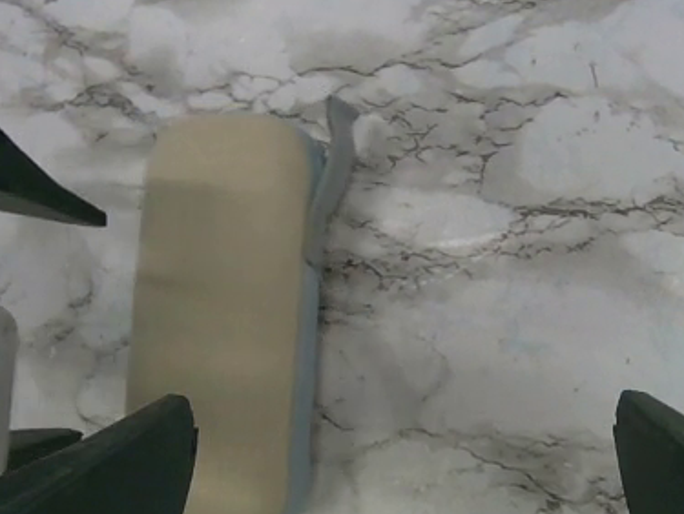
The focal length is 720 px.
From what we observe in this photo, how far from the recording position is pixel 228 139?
31.4 centimetres

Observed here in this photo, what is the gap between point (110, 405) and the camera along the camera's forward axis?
37.0 cm

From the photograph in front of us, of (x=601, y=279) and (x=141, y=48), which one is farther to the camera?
(x=141, y=48)

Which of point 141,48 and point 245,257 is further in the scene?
point 141,48

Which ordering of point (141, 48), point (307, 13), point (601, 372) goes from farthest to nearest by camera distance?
point (141, 48) → point (307, 13) → point (601, 372)

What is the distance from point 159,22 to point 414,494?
0.261m

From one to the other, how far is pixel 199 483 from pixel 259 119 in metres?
0.154

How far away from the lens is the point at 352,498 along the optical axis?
0.318 m

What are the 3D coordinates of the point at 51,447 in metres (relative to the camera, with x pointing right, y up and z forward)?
(-0.110, -0.073, 0.281)

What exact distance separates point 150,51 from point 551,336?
0.242 meters

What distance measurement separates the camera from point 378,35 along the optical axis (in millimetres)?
333

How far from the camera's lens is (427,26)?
0.324 meters

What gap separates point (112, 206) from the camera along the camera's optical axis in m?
0.380

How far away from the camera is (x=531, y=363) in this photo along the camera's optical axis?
29.3 cm

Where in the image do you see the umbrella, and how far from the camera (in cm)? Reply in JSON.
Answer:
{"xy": [223, 330], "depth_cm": 29.4}

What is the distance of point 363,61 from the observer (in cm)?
33.4

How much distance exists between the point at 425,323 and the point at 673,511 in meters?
0.209

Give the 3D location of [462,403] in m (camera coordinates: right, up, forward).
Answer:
(0.052, -0.063, 0.303)
